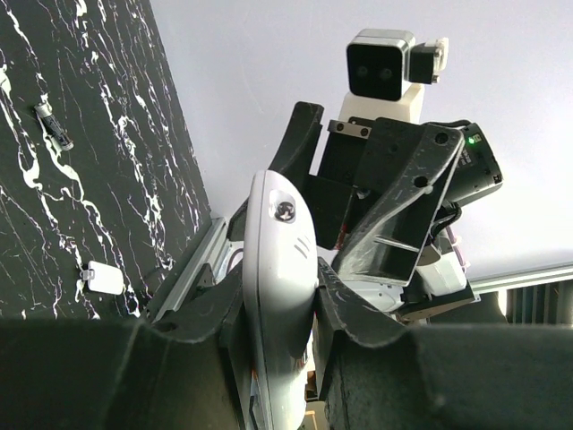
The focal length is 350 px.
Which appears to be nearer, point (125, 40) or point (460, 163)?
point (460, 163)

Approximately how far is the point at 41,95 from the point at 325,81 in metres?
0.539

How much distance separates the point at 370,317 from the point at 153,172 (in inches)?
19.03

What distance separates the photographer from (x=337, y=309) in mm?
87

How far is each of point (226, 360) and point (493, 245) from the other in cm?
92.8

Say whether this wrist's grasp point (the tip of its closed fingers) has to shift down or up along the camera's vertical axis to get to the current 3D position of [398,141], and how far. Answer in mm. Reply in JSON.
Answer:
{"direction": "up", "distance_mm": 72}

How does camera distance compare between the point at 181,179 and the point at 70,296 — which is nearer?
the point at 70,296

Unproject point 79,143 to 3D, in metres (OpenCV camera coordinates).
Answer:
(-0.209, -0.075, 0.346)

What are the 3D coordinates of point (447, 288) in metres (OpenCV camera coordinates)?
(0.236, 0.103, 0.515)

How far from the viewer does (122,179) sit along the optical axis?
414 millimetres

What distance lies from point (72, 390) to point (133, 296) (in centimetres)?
40.0

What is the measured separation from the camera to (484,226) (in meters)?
0.825

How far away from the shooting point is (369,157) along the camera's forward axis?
9.62 inches

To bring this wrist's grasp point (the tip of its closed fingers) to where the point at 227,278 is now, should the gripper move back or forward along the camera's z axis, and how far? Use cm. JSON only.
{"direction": "back", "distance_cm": 3.8}

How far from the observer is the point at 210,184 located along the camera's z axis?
797 millimetres

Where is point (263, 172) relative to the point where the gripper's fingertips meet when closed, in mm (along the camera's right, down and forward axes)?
(-5, -33, -43)

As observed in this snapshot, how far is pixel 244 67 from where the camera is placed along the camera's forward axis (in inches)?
28.05

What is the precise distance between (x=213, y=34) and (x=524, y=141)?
0.697 m

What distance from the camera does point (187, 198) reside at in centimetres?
62.4

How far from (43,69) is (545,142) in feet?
2.960

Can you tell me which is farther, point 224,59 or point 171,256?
point 224,59

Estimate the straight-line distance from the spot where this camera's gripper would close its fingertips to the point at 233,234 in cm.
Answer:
6.7

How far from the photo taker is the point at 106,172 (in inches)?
15.15

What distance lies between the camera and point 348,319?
0.261ft

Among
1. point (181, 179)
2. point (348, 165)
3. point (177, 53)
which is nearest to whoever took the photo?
point (348, 165)

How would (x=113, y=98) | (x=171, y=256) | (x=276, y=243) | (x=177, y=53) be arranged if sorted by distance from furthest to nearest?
(x=177, y=53)
(x=171, y=256)
(x=113, y=98)
(x=276, y=243)

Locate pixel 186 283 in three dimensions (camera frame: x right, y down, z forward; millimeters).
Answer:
(-155, 100, 535)
